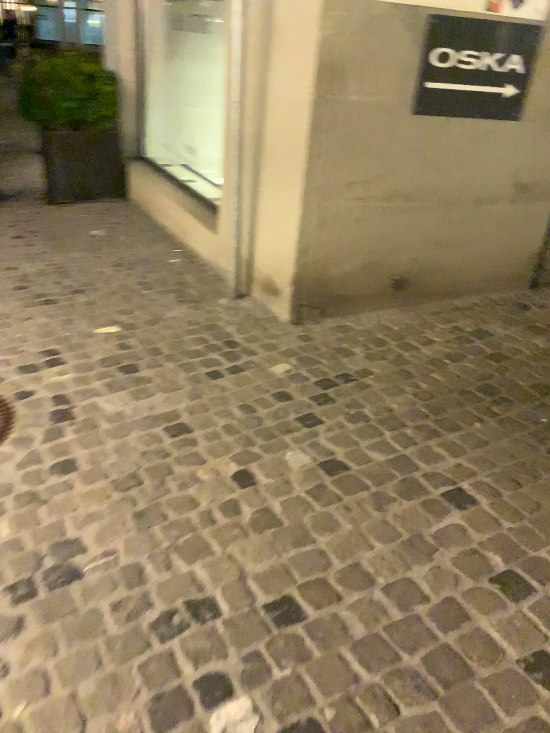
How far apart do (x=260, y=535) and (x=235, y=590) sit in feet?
0.68

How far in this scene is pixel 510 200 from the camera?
3.13m

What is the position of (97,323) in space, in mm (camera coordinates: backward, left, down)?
(-3066, 895, -177)

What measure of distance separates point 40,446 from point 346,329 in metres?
1.56

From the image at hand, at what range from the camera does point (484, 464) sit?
2.04 m

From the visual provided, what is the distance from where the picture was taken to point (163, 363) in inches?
105

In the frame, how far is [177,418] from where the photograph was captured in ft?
7.38

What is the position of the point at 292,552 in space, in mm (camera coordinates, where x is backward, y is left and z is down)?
(-1648, -50, 529)

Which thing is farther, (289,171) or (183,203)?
(183,203)

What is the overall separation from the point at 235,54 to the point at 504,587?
2819 millimetres

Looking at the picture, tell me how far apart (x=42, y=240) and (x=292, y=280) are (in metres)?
2.30

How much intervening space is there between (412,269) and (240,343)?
1.02m

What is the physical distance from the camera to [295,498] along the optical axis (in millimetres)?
1851

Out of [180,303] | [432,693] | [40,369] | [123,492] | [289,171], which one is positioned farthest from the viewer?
[180,303]

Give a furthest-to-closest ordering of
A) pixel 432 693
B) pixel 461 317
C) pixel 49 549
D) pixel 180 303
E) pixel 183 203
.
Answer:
pixel 183 203, pixel 180 303, pixel 461 317, pixel 49 549, pixel 432 693

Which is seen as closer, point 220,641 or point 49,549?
point 220,641

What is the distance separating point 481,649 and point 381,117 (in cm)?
223

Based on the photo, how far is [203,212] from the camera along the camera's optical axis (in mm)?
4422

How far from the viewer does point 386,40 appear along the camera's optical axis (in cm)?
259

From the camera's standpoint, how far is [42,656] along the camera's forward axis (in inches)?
53.0

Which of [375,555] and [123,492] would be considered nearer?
[375,555]

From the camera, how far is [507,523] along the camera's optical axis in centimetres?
178

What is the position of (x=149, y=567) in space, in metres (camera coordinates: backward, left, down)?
(-1.59, 0.33, 0.55)
